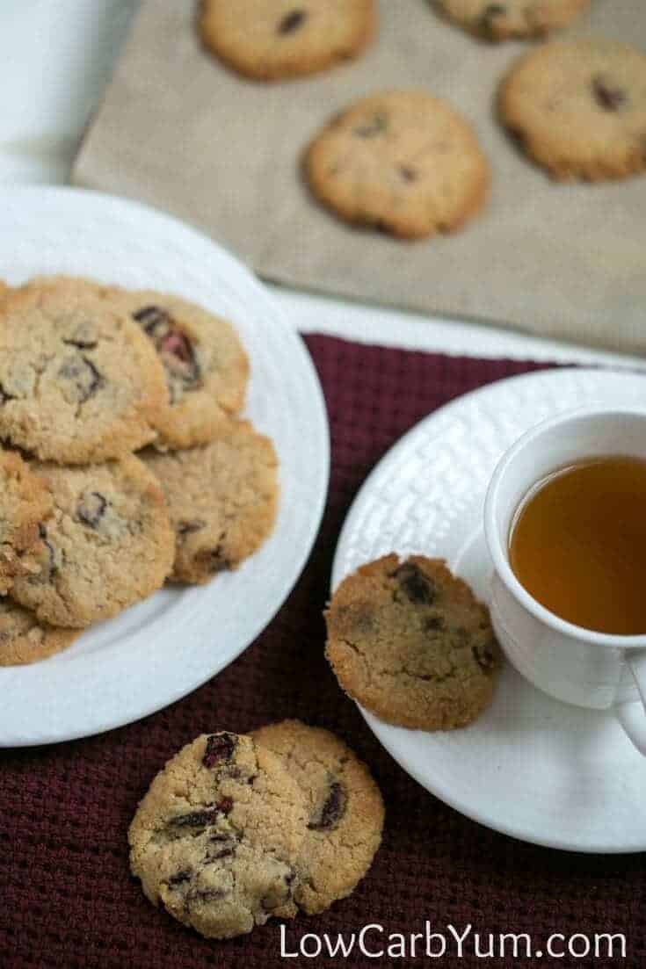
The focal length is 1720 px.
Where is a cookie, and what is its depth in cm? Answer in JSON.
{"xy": [219, 835], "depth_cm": 49.6}
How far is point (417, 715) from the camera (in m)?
0.50
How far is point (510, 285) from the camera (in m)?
0.64
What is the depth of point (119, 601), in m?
0.52
